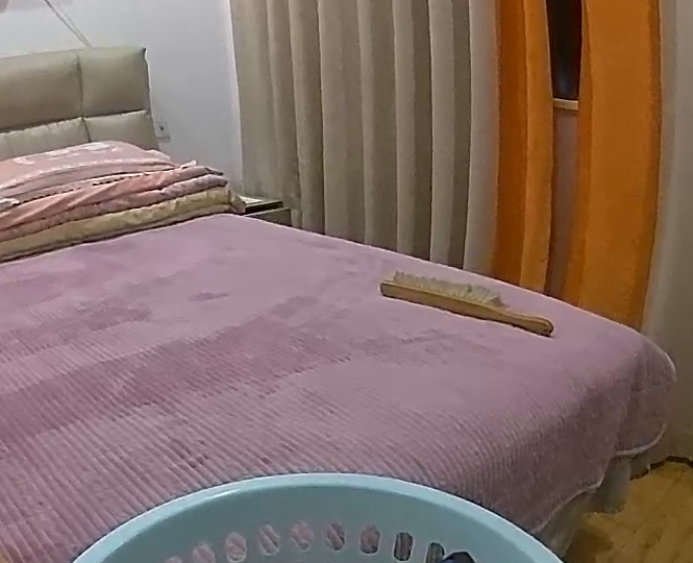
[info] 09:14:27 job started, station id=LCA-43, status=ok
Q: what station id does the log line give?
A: the station id is LCA-43.
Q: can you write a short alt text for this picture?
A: a brush with a wooden handle lies on a neatly covered bed, with a plastic basket in the foreground and curtains behind.
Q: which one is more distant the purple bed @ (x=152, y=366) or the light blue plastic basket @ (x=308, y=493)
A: The purple bed.
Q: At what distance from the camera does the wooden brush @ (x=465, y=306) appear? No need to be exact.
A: 1.1 m.
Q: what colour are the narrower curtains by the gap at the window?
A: they're orange.
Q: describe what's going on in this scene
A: it's a bedroom with a bed under a ribbed cover, with folded bedding stacked by a padded headboard. a bristle brush is lying near the edge of the bed, and part of a plastic basket shows at the bottom of the view. long curtains hang along the far side.
